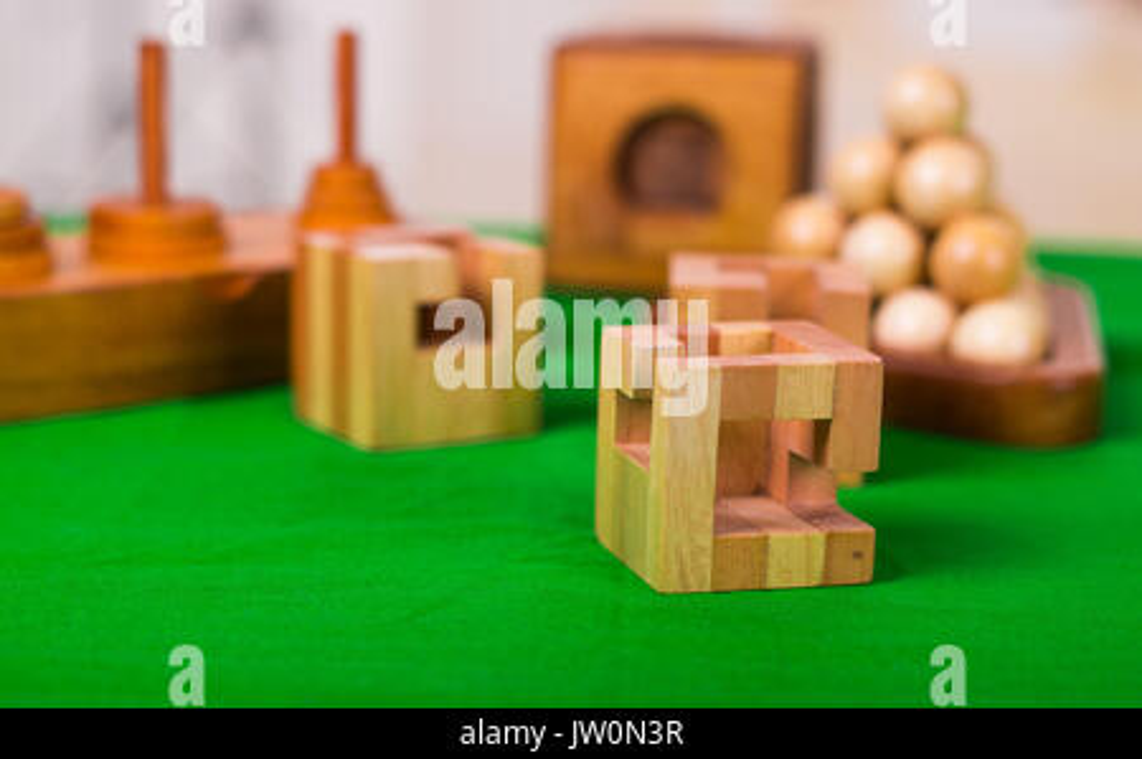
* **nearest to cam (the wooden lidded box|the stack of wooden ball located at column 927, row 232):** stack of wooden ball
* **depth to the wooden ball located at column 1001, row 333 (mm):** 749
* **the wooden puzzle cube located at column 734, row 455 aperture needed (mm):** 67
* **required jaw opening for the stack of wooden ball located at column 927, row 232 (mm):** 92
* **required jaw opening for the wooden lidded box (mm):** 98
